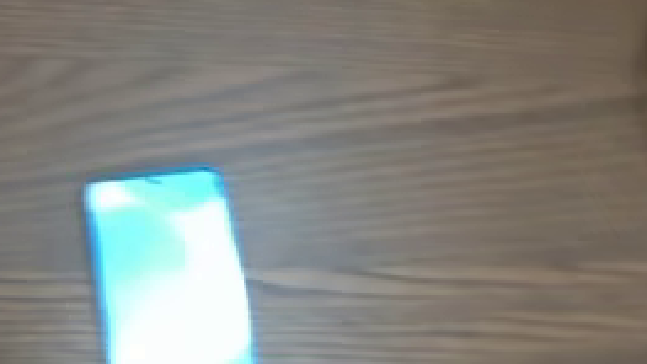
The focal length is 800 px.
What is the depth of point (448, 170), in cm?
49.2
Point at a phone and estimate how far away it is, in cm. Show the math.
Pixel: (161, 232)
Edge pixels: (105, 331), (248, 310)
Apparent span = √((248 − 105)² + (331 − 310)²) = 145 px
Physical span ≈ 7.7 cm
Distance from the camera = focal length × physical span ÷ apparent span = 800 × 7.7 ÷ 145 = 42.5 cm
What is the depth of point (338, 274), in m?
0.461
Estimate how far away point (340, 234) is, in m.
0.467
